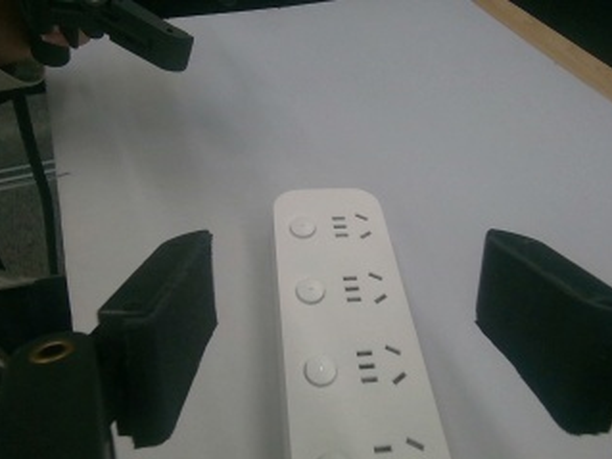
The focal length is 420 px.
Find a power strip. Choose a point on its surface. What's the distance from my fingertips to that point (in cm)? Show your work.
Where the fingertips would meet: at (335, 254), depth: about 11.2 cm
Power strip: at (361, 410), depth: about 18.4 cm
Ahead = object depth - fingertip depth = 18.4 - 11.2 = 7.2 cm
Right of the fingertips: about 1.7 cm
Down from the fingertips: about 7.3 cm
Total distance = sqrt(ahead^2 + right^2 + down^2) = sqrt(7.2^2 + 1.7^2 + 7.3^2) = 10.4 cm
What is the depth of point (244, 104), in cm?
36.9
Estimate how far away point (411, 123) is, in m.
0.372
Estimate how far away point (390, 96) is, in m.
0.397
